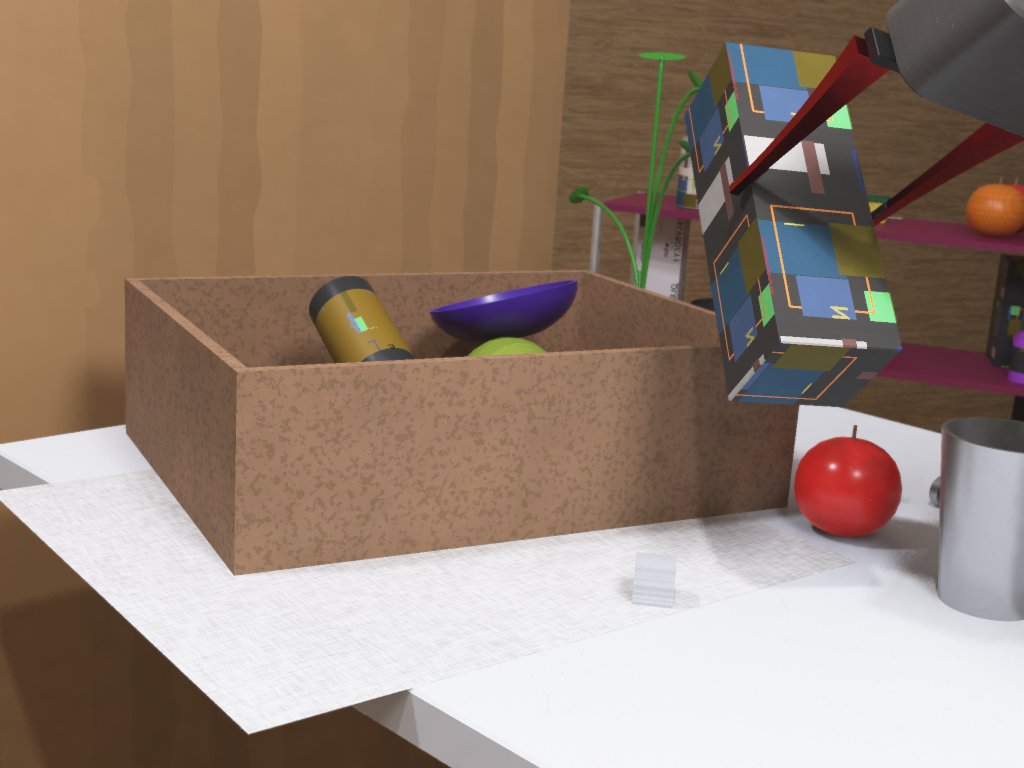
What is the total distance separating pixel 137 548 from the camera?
78.2cm

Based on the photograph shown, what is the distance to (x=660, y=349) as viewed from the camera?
852 mm

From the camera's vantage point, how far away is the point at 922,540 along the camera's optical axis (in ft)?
2.90

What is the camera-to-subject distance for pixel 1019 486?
2.394ft

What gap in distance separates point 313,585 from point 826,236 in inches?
13.53

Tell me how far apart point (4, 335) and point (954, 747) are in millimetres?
788

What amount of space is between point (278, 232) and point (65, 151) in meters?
0.22

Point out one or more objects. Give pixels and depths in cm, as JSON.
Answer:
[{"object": "block", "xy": [654, 580], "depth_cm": 74.2}]

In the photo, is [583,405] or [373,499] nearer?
[373,499]

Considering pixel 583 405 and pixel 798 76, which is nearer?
pixel 798 76

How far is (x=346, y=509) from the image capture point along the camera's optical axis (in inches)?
30.47

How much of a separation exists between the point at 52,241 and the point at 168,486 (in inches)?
11.65

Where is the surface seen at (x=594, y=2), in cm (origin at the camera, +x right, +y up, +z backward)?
(22.6, 104.5, -359.9)

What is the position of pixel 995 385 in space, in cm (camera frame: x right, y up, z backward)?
(69.8, -0.2, -189.6)

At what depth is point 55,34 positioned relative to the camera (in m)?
1.03

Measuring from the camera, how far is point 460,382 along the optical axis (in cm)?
78.8

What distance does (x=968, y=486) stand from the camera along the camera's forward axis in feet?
2.44

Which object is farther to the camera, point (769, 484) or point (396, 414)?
point (769, 484)
